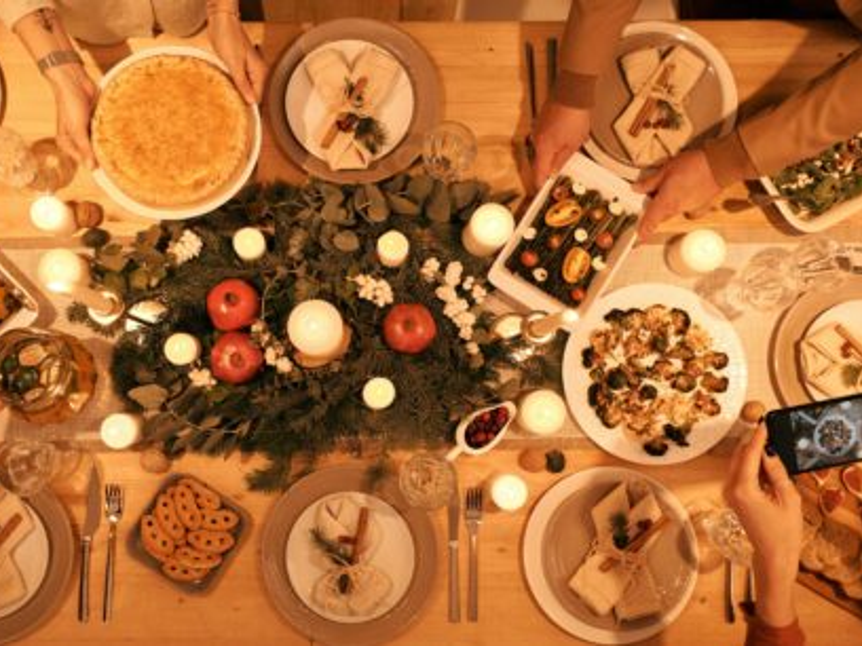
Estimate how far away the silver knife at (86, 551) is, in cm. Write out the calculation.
Edges: (98, 461), (79, 621)
True size across the line of sight ~ 32.5 cm
Size in pixels = sqrt((98 - 79)**2 + (621 - 461)**2) = 161 px
Focal length ~ 680 px
Distance = focal length * true size / size in pixels = 680 * 32.5 / 161 = 137.3 cm
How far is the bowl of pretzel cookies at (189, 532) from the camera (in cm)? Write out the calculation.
Edges: (216, 490), (160, 574)
True size across the line of sight ~ 20.0 cm
Size in pixels = sqrt((216 - 160)**2 + (574 - 490)**2) = 101 px
Distance = focal length * true size / size in pixels = 680 * 20.0 / 101 = 134.7 cm
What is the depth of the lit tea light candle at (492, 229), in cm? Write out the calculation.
Edges: (488, 202), (488, 257)
True size across the line of sight ~ 10.9 cm
Size in pixels = 257 - 202 = 55 px
Distance = focal length * true size / size in pixels = 680 * 10.9 / 55 = 134.8 cm
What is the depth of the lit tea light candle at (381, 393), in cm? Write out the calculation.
Edges: (361, 393), (396, 393)
True size across the line of sight ~ 6.8 cm
Size in pixels = 396 - 361 = 35 px
Distance = focal length * true size / size in pixels = 680 * 6.8 / 35 = 132.1 cm
